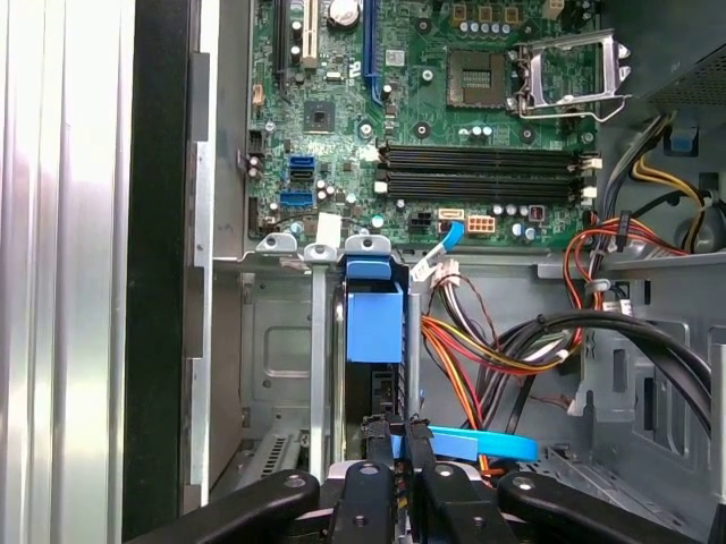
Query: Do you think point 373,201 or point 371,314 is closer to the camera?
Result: point 371,314
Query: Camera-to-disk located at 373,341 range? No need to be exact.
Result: 7 in
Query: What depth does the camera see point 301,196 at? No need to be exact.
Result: 12 in
